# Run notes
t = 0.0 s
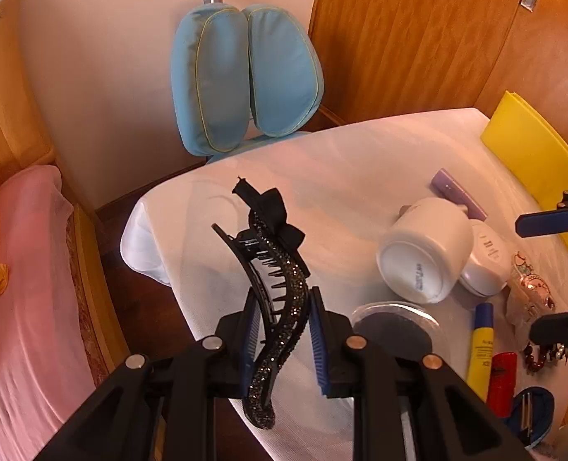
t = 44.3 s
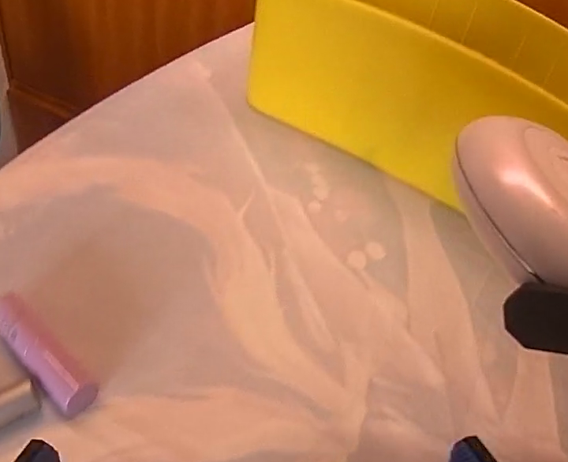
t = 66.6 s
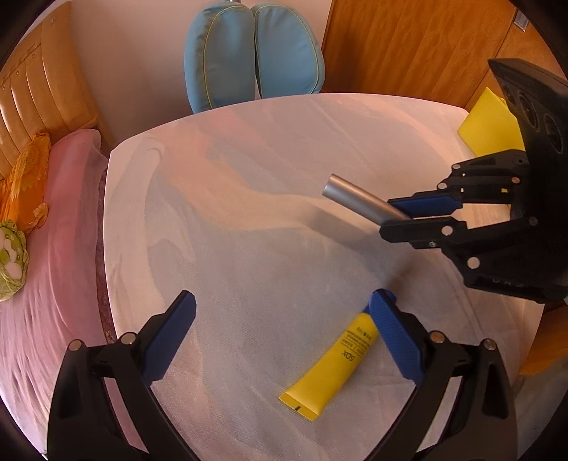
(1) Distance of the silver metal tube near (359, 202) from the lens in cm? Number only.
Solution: 14.2
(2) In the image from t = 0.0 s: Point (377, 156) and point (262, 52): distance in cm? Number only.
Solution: 47.5
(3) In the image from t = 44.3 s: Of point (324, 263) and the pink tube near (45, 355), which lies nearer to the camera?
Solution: pink tube near (45, 355)
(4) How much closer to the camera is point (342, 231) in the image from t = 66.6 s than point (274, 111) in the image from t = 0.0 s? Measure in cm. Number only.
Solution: 49.7
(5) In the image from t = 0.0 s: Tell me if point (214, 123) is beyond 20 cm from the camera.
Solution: Yep.
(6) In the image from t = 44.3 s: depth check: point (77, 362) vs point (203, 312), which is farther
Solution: point (203, 312)
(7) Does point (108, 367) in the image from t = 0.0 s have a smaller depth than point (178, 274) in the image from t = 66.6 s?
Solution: Nope.
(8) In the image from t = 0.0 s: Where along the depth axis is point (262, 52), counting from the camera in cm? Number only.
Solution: 51.7
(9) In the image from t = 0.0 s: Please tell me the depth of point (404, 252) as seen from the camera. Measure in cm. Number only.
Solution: 13.6
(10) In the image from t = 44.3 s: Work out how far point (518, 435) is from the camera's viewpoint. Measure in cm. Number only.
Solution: 23.7
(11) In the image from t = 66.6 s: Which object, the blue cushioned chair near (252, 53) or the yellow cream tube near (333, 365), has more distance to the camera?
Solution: blue cushioned chair
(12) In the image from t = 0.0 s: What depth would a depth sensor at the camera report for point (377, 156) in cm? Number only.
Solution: 25.3
